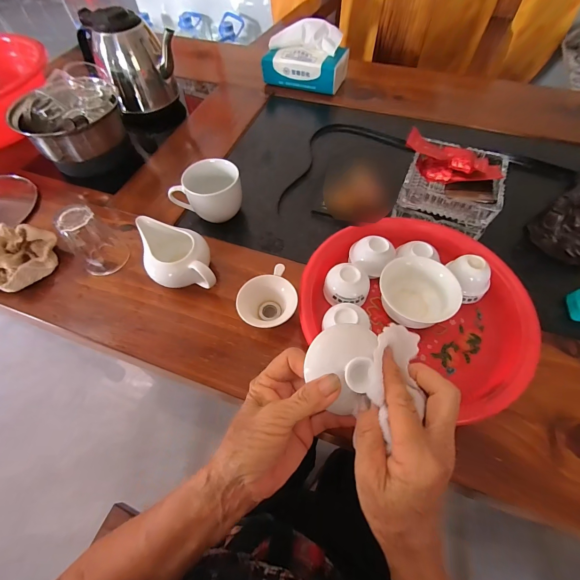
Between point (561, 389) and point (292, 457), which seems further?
point (561, 389)

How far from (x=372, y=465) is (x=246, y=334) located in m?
0.203

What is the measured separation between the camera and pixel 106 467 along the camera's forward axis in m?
0.947

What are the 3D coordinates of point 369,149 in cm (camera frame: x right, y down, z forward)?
(14.0, -24.8, 55.2)

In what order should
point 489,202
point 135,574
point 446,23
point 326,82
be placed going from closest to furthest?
point 135,574
point 489,202
point 326,82
point 446,23

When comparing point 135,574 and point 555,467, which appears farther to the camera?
point 555,467

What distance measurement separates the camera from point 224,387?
343 millimetres

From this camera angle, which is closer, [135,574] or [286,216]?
[135,574]

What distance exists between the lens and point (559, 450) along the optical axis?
0.974 feet

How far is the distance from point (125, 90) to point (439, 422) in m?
0.712

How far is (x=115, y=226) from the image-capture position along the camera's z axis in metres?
0.474

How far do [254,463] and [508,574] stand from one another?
41.86 inches

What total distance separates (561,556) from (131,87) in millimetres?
1481

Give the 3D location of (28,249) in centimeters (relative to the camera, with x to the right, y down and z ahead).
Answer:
(-35.5, -5.5, 42.5)

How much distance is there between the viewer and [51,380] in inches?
42.19

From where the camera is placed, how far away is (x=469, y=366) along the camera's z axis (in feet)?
1.101

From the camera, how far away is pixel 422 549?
206 millimetres

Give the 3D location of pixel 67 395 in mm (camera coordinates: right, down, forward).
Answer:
(-758, 359, 1064)

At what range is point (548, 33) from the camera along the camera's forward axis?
1.113 m

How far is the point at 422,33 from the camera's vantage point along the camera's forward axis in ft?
3.614

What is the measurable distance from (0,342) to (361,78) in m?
1.455

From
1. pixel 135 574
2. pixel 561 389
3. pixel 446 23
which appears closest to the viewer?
pixel 135 574

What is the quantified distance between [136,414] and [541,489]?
105.8 cm
